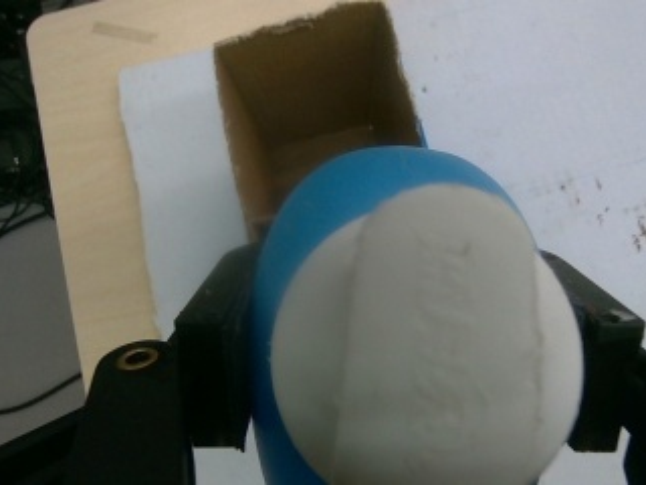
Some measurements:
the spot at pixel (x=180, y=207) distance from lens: 16 in
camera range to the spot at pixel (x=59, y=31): 17 in
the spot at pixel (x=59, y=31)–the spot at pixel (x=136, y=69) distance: 4 in
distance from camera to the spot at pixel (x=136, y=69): 16 in
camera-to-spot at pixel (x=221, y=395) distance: 3 in
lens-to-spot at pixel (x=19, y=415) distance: 40 in
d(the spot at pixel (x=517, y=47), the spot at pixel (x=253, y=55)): 11 in
